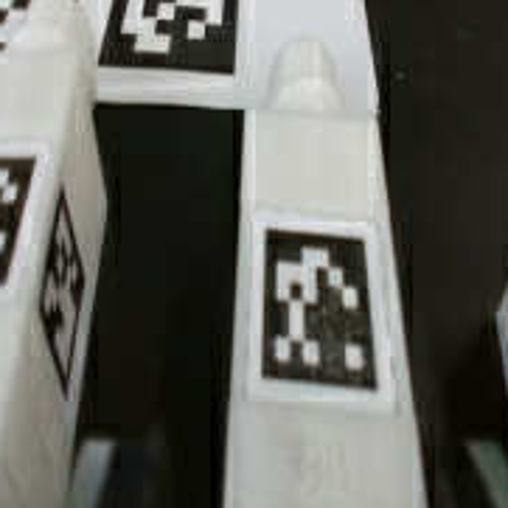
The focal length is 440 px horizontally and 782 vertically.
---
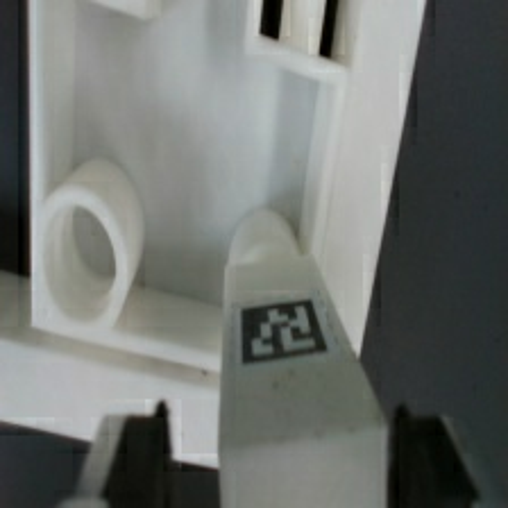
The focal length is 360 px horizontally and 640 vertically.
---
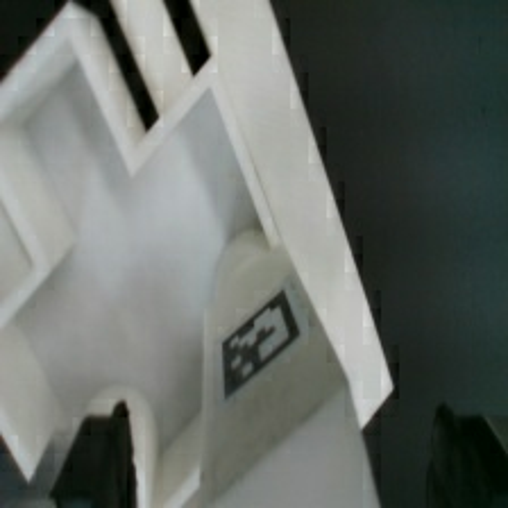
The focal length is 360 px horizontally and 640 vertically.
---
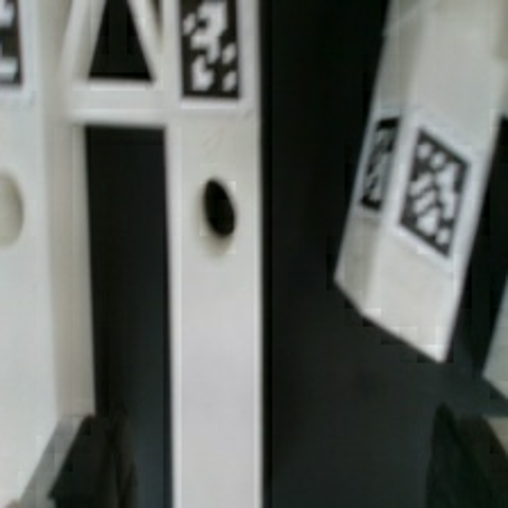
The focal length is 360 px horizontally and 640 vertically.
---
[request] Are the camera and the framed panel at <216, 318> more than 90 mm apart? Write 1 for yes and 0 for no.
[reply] 1
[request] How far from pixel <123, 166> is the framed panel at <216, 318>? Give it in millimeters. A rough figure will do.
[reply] It's about 58 mm.
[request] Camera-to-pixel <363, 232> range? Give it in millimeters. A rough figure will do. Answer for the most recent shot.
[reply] That's 132 mm.
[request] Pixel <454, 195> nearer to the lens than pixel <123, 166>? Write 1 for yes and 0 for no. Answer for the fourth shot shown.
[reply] 1
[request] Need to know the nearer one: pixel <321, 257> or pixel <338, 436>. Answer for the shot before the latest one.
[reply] That's pixel <338, 436>.
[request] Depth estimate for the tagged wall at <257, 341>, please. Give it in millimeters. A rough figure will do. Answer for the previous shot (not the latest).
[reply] Looks like 94 mm.
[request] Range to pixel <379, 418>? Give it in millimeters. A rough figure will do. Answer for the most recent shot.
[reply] Maybe 158 mm.
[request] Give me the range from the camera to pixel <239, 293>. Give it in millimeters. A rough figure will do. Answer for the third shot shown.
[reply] Roughly 118 mm.
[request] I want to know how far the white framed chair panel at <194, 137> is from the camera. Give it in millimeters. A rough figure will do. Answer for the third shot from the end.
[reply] The depth is 151 mm.
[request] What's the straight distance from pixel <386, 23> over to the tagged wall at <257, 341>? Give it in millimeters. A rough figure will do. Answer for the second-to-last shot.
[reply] Straight line: 105 mm.
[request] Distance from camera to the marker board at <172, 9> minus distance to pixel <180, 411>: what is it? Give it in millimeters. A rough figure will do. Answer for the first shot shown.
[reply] It's 63 mm deeper.
